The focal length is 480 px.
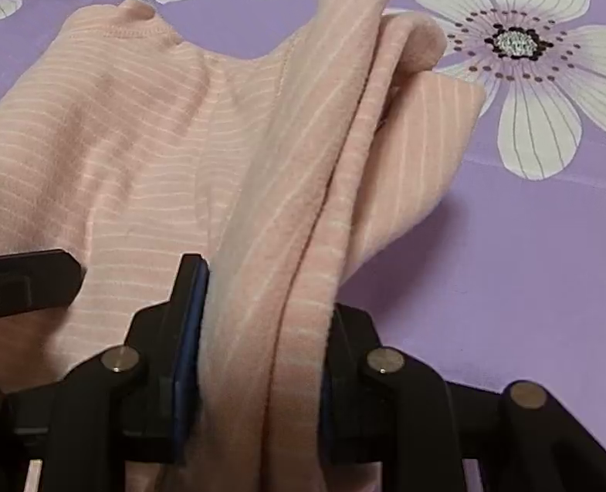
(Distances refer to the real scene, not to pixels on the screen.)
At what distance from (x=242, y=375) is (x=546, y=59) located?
1.013 feet

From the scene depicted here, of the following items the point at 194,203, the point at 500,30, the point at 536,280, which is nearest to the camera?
the point at 194,203

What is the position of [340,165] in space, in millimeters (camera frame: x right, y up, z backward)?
(8, 17, -98)

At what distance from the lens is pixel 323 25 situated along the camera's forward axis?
108 millimetres

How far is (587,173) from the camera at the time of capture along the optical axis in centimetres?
22.5

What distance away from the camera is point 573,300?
186 millimetres

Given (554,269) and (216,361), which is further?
(554,269)

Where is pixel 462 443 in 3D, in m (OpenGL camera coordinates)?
(0.028, -0.035, -0.074)

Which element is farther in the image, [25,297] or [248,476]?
[25,297]

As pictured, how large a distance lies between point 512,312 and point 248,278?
0.466ft

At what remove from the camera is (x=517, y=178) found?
0.745 feet

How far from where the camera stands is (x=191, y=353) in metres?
0.087

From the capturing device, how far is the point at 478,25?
0.311 metres

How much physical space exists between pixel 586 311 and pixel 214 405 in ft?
0.567

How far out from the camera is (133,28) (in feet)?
0.601

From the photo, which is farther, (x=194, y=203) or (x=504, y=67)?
(x=504, y=67)

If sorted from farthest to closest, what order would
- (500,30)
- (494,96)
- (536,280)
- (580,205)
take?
(500,30) > (494,96) > (580,205) > (536,280)

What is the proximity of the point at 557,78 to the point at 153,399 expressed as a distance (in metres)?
0.308

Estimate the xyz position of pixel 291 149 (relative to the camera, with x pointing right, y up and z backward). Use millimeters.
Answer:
(-2, 20, -96)

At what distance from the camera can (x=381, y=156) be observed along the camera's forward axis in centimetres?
11.7

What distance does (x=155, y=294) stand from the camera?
0.134 metres

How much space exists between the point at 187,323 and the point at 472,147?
7.85 inches

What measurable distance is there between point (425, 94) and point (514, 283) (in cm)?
10.7
